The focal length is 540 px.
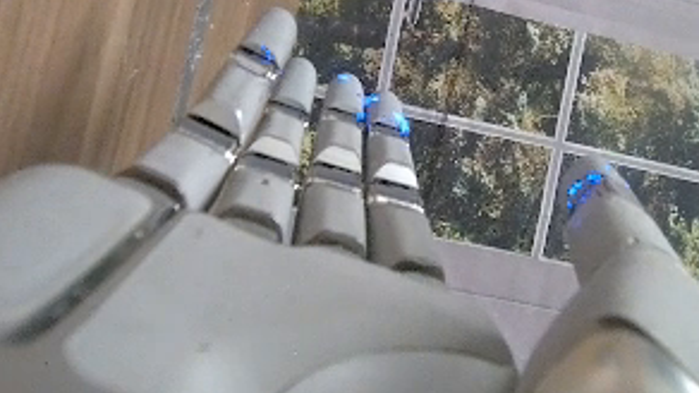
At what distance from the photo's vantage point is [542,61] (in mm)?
533

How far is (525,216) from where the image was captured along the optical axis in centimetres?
55.9

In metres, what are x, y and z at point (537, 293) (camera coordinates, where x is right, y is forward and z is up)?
(0.206, 0.571, -0.095)

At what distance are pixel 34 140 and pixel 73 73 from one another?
0.96 inches

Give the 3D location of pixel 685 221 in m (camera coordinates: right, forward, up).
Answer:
(0.372, 0.552, -0.026)

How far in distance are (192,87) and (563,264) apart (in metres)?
0.43

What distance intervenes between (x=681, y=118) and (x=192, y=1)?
510mm

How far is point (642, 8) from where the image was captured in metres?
0.52

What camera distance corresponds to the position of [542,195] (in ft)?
1.82

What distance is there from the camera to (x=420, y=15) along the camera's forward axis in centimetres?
53.3

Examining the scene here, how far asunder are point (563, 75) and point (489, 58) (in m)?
0.08

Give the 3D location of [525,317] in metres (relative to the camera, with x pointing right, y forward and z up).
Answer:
(0.193, 0.576, -0.118)

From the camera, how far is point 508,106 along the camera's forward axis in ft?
1.78

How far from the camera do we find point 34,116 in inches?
7.16

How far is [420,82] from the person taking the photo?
0.54 metres

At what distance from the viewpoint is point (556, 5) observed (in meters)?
0.52
